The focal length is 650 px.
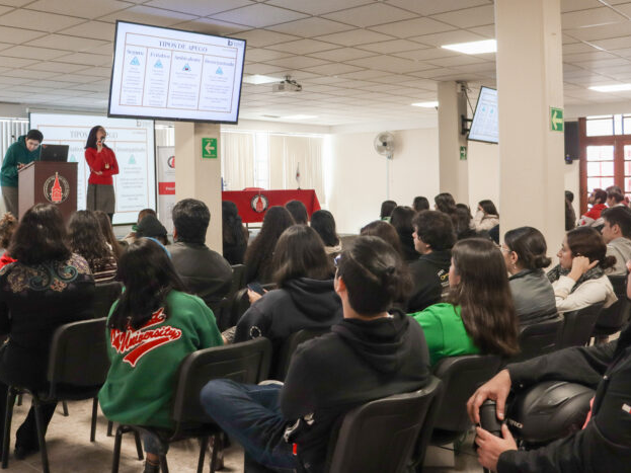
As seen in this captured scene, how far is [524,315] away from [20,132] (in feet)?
37.9

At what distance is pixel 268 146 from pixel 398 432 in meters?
15.1

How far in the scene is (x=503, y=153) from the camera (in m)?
4.77

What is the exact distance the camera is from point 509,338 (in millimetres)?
2381

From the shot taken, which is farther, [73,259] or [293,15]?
[293,15]

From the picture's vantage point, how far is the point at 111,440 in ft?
11.0

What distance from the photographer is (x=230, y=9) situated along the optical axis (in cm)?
557

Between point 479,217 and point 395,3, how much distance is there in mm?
3257

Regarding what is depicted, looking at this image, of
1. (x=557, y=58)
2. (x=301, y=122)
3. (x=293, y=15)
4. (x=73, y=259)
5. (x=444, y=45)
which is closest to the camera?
(x=73, y=259)

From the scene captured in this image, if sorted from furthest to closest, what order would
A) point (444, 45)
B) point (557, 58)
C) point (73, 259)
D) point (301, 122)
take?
point (301, 122), point (444, 45), point (557, 58), point (73, 259)

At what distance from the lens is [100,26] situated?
242 inches

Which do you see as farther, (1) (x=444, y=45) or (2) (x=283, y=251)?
(1) (x=444, y=45)

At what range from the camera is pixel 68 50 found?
710cm

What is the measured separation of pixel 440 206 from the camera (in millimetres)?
6825

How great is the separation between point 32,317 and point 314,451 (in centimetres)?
165

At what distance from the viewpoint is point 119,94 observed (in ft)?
17.0

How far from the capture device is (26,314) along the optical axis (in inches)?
111

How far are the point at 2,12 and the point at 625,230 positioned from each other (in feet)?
17.8

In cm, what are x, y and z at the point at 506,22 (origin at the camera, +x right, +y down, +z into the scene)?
(140, -156, 472)

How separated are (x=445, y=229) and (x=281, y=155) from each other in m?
13.6

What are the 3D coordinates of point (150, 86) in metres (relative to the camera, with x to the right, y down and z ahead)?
(-1.36, -1.24, 5.35)

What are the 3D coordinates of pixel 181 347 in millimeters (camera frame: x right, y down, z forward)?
(-484, 404, 2346)

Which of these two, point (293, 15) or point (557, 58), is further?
point (293, 15)
